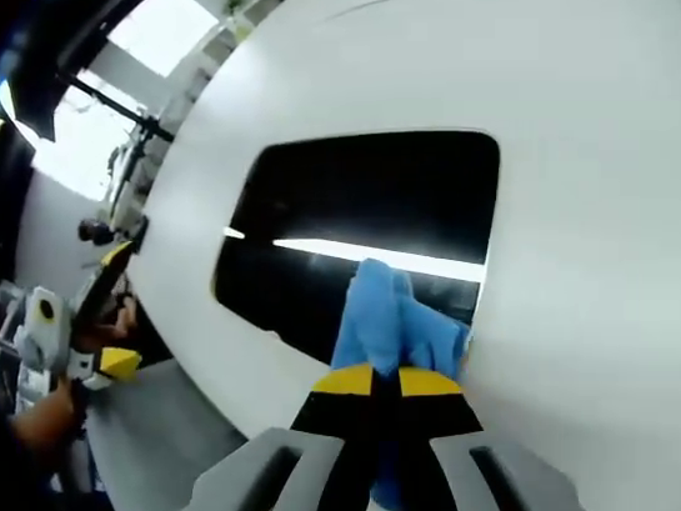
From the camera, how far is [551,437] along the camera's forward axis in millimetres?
76

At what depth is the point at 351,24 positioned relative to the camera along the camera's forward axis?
27.6 centimetres

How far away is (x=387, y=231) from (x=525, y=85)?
151mm

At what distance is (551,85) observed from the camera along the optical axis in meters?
0.113

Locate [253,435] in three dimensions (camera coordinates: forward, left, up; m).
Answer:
(0.178, 0.079, -0.152)

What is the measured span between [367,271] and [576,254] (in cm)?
11.0

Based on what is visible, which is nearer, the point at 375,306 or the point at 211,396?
the point at 375,306

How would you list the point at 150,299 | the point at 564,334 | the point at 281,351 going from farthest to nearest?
the point at 150,299, the point at 281,351, the point at 564,334

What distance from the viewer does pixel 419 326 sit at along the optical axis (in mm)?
112

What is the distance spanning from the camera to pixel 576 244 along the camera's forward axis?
94 millimetres

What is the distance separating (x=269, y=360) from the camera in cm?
18.5

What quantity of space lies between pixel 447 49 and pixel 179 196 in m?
0.447

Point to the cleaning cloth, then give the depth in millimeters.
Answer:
(390, 322), 113 millimeters

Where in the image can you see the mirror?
(359, 235)

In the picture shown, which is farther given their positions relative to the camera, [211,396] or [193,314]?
[193,314]

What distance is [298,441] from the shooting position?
0.183ft

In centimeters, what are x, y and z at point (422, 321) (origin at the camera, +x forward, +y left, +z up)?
(11.2, -3.7, -3.0)

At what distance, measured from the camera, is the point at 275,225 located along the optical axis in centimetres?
20.9

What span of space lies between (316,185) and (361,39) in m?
0.221
